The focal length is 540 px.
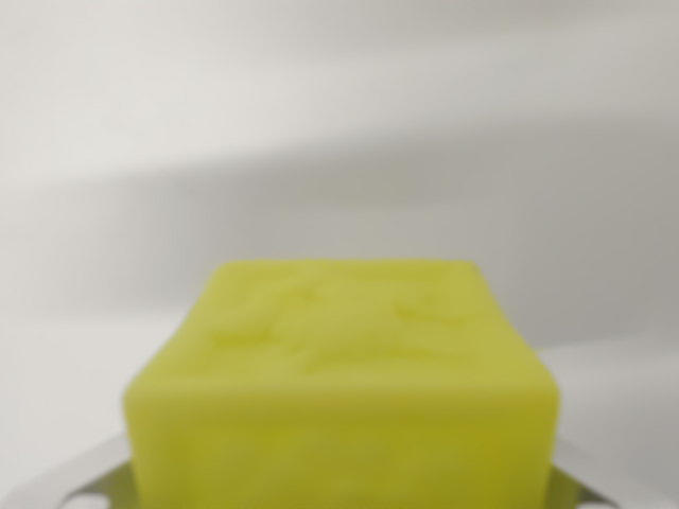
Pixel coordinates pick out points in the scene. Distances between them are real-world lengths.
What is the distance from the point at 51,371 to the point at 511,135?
0.157 metres

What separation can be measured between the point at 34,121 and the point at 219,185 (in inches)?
2.06

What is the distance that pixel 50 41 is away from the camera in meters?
0.143

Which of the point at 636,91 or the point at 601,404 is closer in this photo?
the point at 636,91

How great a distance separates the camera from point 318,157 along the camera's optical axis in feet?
0.497

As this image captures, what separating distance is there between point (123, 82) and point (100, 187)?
30 millimetres

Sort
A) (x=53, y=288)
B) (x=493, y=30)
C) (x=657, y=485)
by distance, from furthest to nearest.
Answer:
(x=657, y=485), (x=53, y=288), (x=493, y=30)

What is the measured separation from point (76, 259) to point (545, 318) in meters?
0.142

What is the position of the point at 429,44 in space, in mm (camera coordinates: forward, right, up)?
(143, 22, 56)

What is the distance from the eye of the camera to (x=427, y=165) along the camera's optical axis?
15.2 cm

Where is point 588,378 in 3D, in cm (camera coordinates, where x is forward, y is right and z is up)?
(17.2, 7.6, -3.9)

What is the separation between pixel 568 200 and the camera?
0.155 meters

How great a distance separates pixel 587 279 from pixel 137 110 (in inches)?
5.45

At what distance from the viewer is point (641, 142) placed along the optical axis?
151 millimetres

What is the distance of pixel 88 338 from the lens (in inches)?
6.60

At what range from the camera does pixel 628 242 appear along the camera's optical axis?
0.159 m

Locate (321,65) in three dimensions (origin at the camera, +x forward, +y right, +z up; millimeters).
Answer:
(145, -7, 51)

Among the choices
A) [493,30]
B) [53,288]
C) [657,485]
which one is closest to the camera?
[493,30]

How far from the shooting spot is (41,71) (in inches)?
5.71

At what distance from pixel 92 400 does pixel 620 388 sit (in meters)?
0.169

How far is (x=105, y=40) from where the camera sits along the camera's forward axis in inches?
5.63

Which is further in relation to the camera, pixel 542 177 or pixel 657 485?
pixel 657 485

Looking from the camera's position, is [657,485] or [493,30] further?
[657,485]
